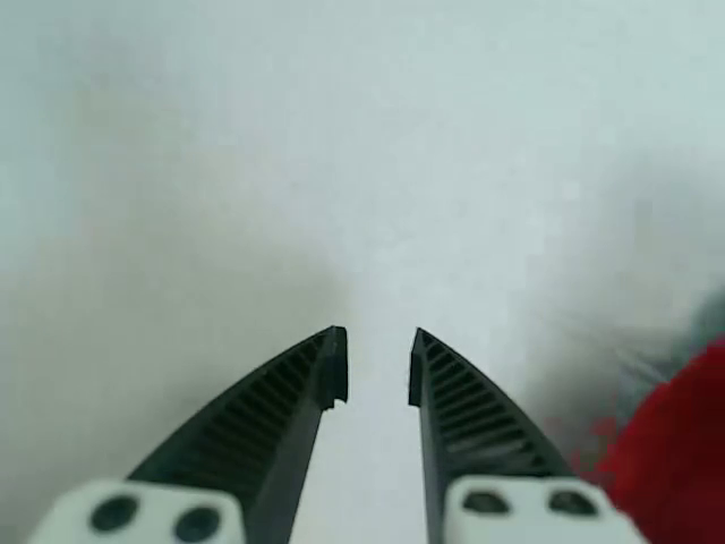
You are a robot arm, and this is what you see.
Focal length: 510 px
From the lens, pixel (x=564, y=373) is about 17.1 centimetres away.
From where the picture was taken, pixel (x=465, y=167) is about 18.4 centimetres away.
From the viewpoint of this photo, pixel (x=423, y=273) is 17.4 centimetres away.
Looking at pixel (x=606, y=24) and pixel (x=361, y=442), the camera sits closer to pixel (x=361, y=442).
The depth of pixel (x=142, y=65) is 17.9 centimetres.
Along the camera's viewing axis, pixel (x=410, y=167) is 18.2 centimetres out.
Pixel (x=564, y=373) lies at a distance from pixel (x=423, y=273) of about 5.8 centimetres.
